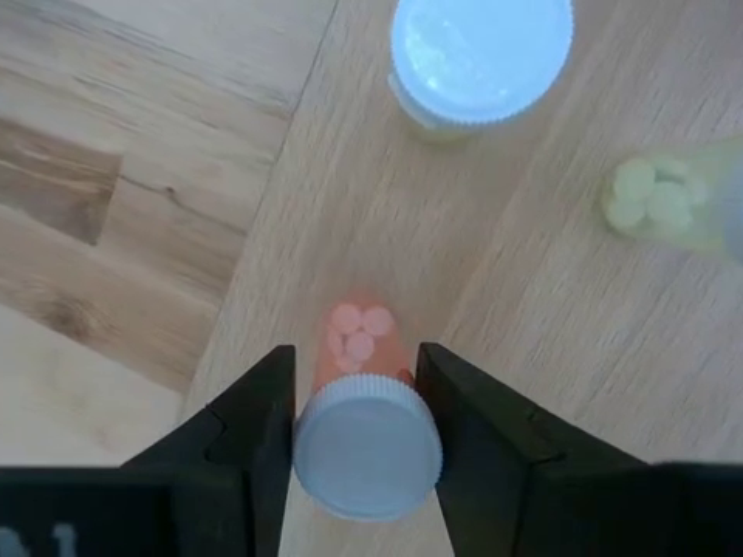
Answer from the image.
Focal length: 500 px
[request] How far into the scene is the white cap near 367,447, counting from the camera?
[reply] 8.3 cm
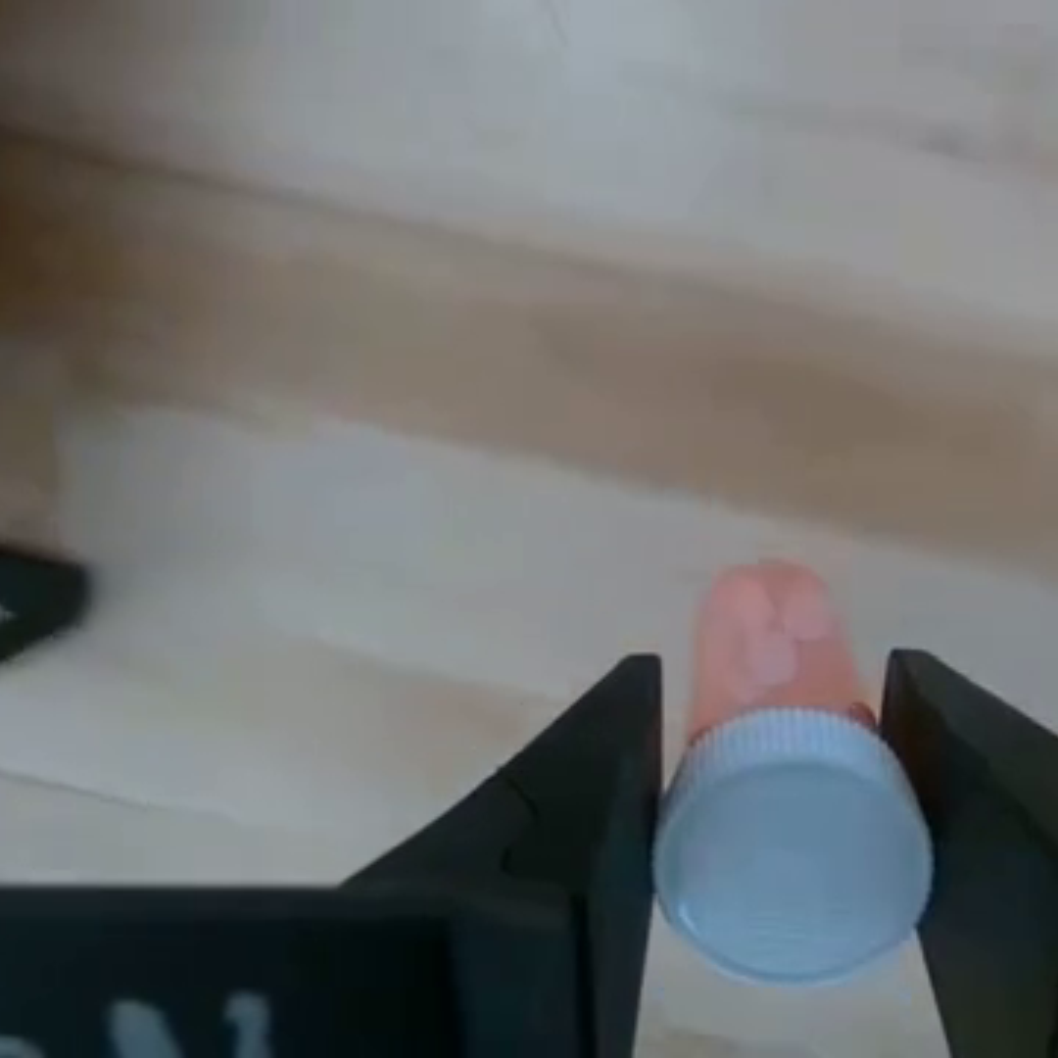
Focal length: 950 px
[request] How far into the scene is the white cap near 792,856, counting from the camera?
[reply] 8.6 cm
